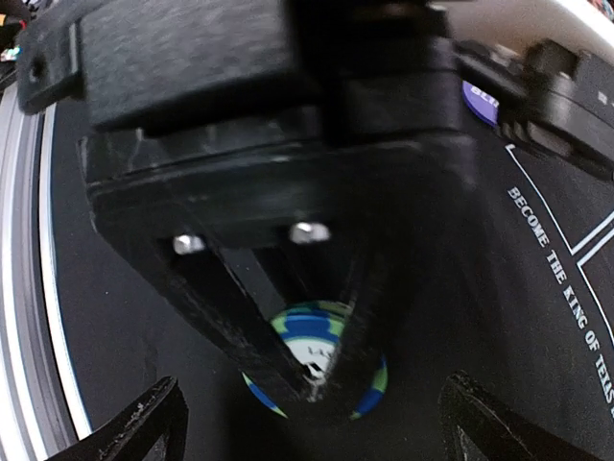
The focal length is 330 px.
[request] Estimate how far from the lens the point at <451, 341> is.
a: 4.8 inches
b: 8.5 inches
c: 2.8 inches
d: 1.6 inches
[reply] a
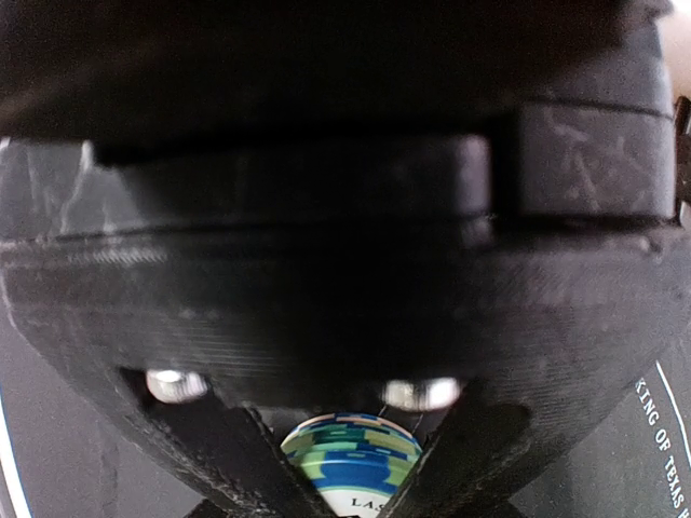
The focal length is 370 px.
[request] Estimate how far from the lens the point at <145, 395> is.
a: 0.8 inches
b: 1.3 inches
c: 2.2 inches
[reply] b
